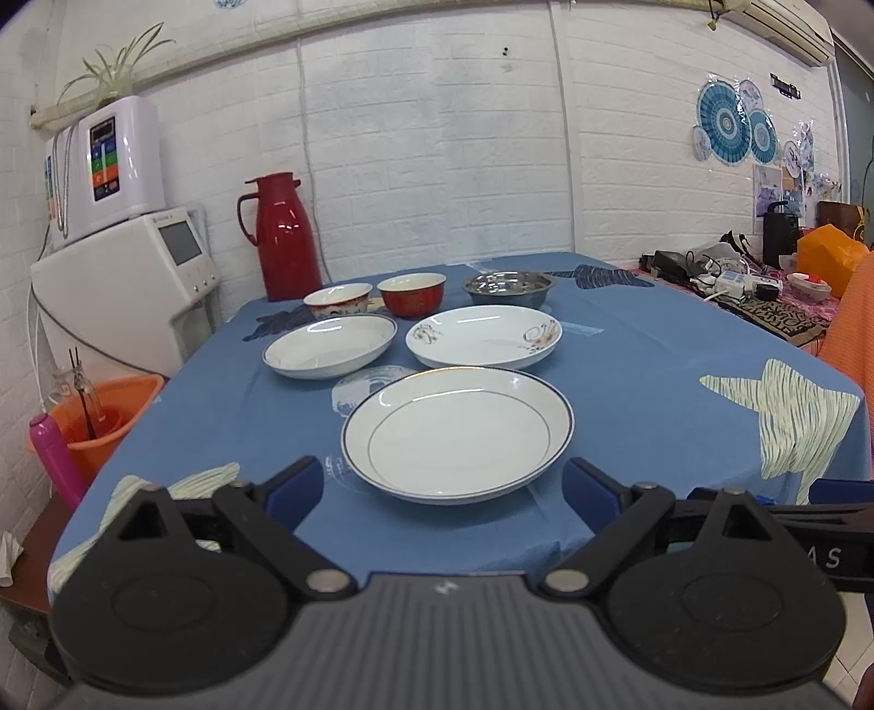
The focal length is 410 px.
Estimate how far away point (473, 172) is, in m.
0.955
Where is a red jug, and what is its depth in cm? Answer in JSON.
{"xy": [282, 235], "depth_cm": 81.4}
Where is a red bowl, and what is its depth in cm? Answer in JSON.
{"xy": [411, 294], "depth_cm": 59.6}
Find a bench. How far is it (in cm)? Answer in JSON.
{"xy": [655, 349], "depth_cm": 45.4}
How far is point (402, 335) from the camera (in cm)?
57.8
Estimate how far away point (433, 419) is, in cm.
35.1
